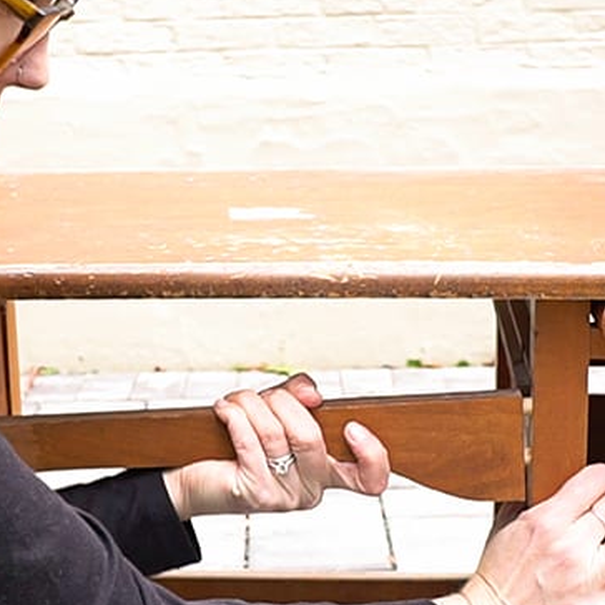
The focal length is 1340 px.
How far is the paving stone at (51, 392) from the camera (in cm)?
463.3
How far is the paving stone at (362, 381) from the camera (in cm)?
461.7
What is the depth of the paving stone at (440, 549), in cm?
321.5
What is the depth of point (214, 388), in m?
4.660
